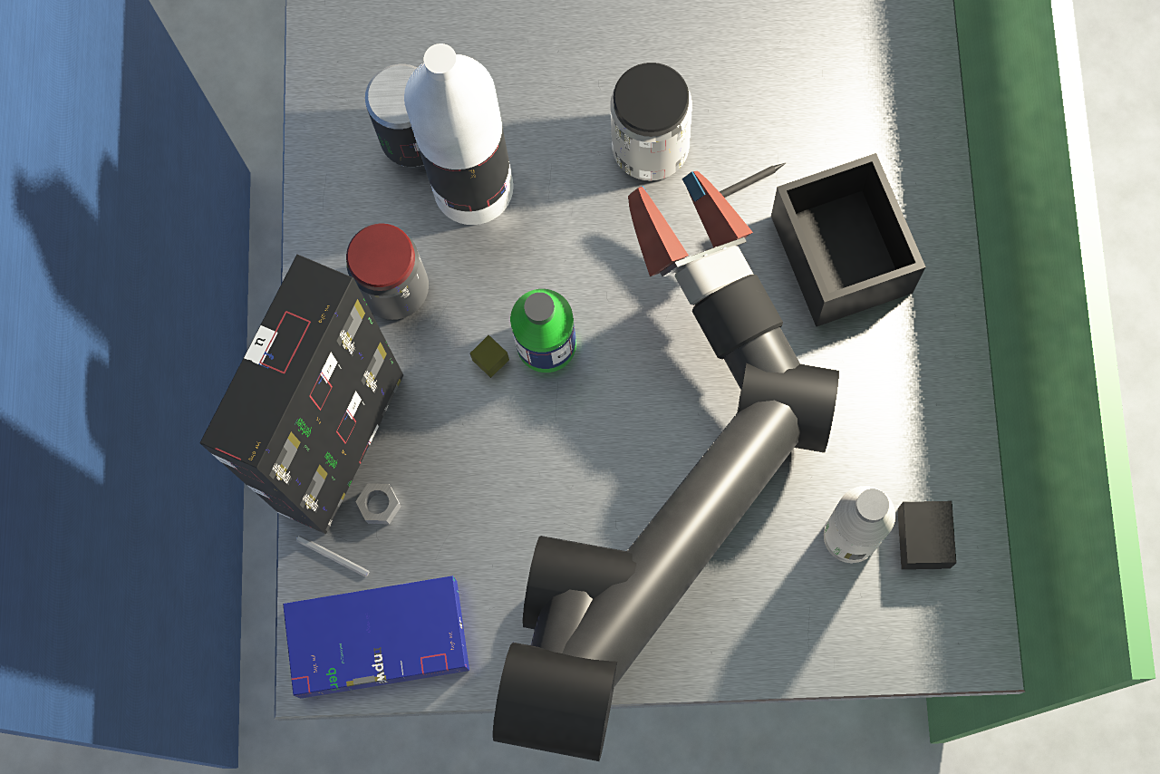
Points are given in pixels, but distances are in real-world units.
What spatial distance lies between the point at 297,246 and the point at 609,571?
57.0cm

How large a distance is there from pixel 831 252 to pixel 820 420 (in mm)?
247

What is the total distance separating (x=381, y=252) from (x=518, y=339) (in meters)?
0.17

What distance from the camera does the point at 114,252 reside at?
194.6cm

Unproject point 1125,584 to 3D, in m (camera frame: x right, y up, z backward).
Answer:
(0.477, -0.172, -1.443)

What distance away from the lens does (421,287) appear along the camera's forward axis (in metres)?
1.74

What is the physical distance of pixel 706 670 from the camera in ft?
5.46

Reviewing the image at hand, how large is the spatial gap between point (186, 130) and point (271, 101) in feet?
1.46

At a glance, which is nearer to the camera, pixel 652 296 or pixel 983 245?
pixel 652 296

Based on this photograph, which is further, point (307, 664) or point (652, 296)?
point (652, 296)

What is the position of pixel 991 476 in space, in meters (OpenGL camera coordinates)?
(0.426, -0.092, -1.705)

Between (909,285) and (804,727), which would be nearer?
(909,285)

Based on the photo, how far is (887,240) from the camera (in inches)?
69.16

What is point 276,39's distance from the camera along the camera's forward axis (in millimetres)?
2754

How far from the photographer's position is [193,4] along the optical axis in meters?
2.78

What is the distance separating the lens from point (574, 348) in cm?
173.9

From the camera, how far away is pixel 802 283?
5.728 ft
